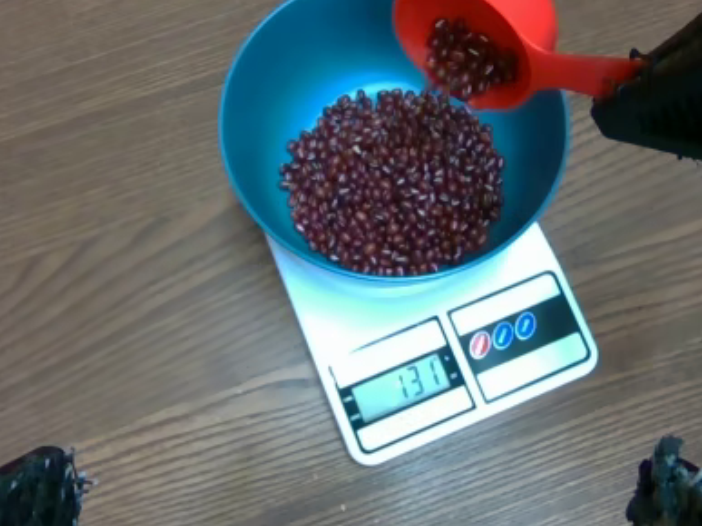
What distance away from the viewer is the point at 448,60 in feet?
0.768

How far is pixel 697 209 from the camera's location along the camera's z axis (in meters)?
0.373

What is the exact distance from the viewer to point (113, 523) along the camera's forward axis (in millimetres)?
325

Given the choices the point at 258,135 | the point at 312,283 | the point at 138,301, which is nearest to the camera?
the point at 258,135

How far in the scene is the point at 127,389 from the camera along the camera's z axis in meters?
0.347

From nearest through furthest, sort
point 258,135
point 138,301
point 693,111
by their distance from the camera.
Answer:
point 693,111, point 258,135, point 138,301

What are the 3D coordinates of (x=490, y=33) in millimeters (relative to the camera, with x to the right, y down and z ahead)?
(51, -84, 215)

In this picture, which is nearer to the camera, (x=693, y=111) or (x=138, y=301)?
(x=693, y=111)

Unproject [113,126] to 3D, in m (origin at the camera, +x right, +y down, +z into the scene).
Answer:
(-0.160, -0.092, 0.402)

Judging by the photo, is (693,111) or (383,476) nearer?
(693,111)

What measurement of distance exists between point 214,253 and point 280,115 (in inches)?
3.83

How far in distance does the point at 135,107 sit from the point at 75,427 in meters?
0.211

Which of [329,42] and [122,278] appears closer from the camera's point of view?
[329,42]

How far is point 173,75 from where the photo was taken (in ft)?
1.354

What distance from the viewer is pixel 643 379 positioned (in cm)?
34.1

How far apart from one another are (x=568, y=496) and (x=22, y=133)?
41.4 cm

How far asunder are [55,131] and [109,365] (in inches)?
6.59

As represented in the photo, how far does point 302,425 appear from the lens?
33.8 cm

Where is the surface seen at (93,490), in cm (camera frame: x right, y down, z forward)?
(-14.5, 12.8, 33.0)

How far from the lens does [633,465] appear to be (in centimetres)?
32.7

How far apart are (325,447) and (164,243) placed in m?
0.161

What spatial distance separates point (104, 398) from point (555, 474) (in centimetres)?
26.4

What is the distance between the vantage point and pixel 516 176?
32.1cm
